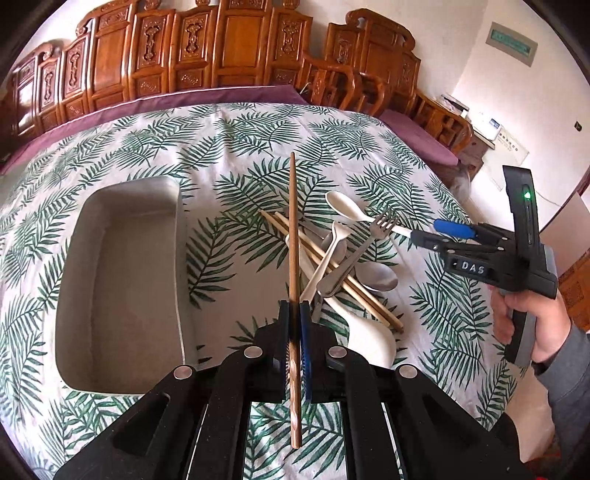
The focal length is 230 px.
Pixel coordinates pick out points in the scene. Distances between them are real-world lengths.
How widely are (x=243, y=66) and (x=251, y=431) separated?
128.1cm

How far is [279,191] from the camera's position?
0.301 meters

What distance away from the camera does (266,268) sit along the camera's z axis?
230 millimetres

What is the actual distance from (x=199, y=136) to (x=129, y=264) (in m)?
0.278

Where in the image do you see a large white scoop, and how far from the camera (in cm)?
[369, 337], 19.1 cm

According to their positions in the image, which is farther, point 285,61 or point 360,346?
point 285,61

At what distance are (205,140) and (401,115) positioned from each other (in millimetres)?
1312

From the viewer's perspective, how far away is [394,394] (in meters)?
0.062

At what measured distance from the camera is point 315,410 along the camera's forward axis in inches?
6.27

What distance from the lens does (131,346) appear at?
6.03 inches

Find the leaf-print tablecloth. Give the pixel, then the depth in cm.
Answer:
(236, 147), 34.8 cm

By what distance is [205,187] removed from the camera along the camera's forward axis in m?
0.280

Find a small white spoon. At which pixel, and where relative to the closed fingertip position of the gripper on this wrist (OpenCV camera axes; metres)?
(328, 259), offset (0.036, -0.027, 0.111)

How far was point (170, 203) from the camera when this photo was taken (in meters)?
0.231

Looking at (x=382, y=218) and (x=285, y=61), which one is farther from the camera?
(x=285, y=61)

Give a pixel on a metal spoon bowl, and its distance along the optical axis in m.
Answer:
[379,277], 0.246 m

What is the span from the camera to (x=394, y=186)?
0.377 meters

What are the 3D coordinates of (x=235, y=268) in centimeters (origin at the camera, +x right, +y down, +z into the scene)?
(-6.0, 1.7, 22.3)

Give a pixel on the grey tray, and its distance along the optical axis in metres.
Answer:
(122, 273), 0.188 metres

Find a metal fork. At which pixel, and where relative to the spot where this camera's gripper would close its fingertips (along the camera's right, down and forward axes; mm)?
(351, 260), offset (63, -24, 118)

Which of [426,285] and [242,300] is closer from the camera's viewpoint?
[242,300]

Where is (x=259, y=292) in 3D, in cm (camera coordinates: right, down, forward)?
(-3.4, 3.9, 21.4)

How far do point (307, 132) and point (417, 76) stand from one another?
4.504ft
